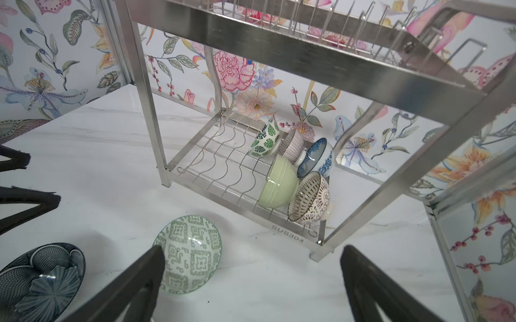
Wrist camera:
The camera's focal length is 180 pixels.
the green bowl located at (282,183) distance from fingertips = 264mm
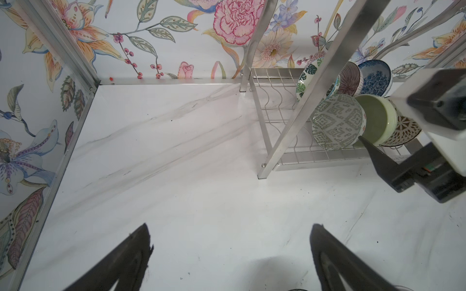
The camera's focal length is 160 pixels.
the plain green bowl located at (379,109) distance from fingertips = 402mm
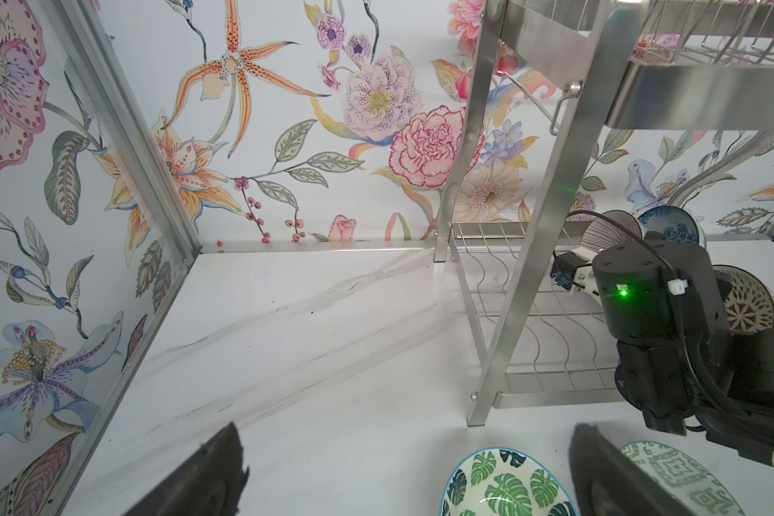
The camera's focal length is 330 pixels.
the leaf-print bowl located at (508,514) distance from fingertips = 315mm
